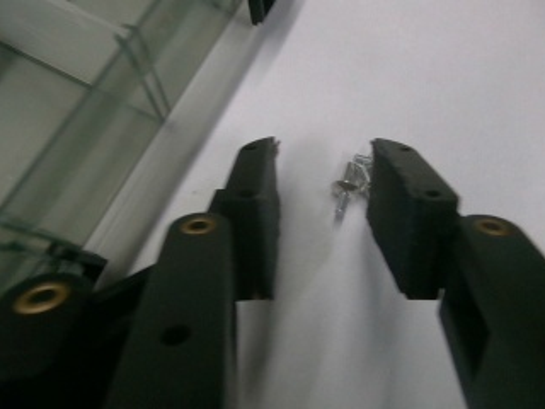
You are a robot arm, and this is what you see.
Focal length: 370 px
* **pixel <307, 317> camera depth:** 11.2 cm.
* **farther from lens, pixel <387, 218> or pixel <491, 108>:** Pixel <491, 108>.
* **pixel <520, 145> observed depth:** 13.3 cm.
